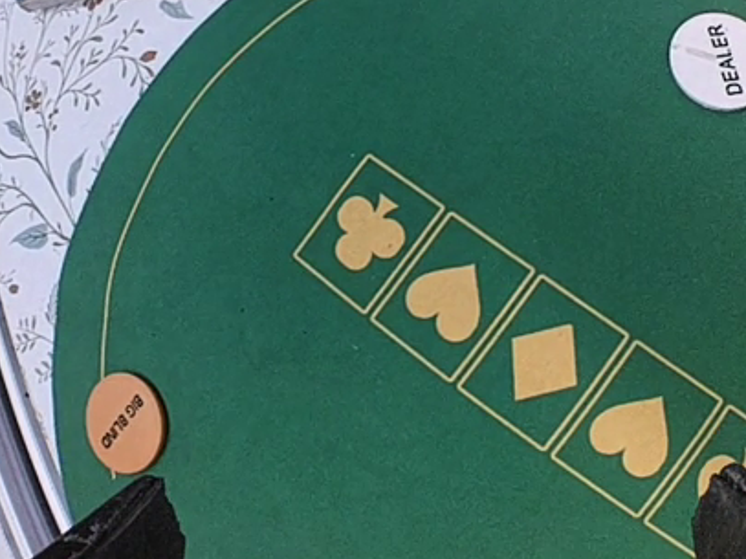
[request] If the white dealer disc near (721, 61) is to end up where the orange disc near (127, 424) is now, must it go right or left in the camera view?
[reply] left
[request] With the gripper at the image centre, which of its sides is less likely to bump the orange disc near (127, 424), right or left?
[reply] right
